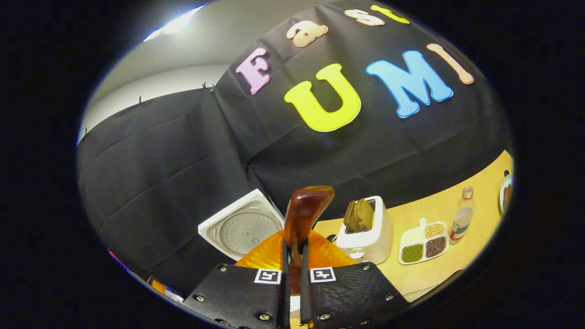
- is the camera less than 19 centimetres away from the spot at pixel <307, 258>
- yes
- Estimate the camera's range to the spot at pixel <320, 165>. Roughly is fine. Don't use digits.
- seventy-five centimetres
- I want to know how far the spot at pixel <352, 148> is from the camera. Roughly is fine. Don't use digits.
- sixty-four centimetres
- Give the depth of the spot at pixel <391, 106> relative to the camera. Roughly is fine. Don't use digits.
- forty-seven centimetres
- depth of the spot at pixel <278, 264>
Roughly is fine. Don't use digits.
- seven centimetres
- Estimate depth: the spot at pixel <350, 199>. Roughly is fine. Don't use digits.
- seventy-three centimetres
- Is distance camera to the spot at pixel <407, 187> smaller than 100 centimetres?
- yes
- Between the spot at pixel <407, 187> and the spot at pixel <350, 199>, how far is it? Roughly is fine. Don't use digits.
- thirty-two centimetres
